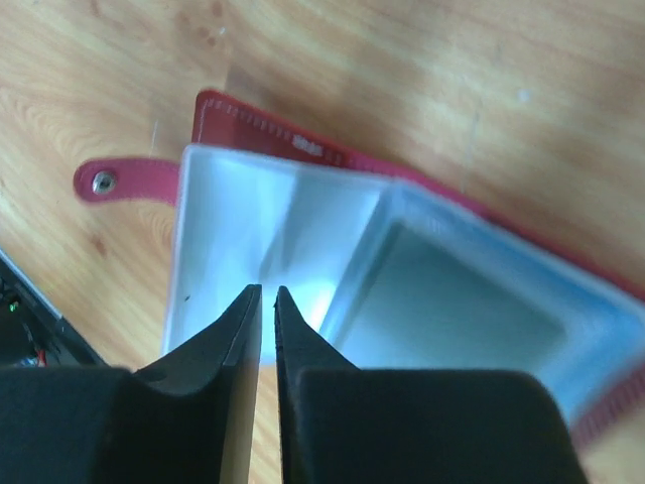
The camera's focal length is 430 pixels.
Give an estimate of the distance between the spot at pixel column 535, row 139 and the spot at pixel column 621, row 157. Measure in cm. 1.9 cm
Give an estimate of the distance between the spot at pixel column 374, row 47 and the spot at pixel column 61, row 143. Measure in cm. 21.1 cm
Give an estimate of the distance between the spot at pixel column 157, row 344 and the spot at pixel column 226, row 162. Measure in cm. 17.0 cm
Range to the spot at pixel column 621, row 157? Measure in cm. 10.9 cm
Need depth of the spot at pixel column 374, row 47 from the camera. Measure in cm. 13.0 cm
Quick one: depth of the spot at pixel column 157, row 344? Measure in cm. 27.1 cm
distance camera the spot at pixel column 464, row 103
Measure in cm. 12.3 cm
